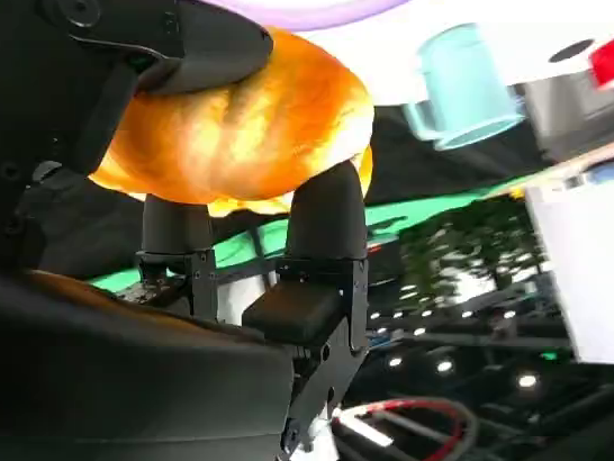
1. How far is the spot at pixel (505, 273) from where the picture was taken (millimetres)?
4127
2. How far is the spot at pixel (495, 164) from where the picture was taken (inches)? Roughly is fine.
39
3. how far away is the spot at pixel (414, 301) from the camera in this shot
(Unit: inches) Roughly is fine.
165
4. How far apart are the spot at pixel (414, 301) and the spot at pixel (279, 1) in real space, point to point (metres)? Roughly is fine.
4.15
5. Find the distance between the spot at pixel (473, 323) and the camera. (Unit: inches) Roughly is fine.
184
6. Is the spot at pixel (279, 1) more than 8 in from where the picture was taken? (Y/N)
Y.
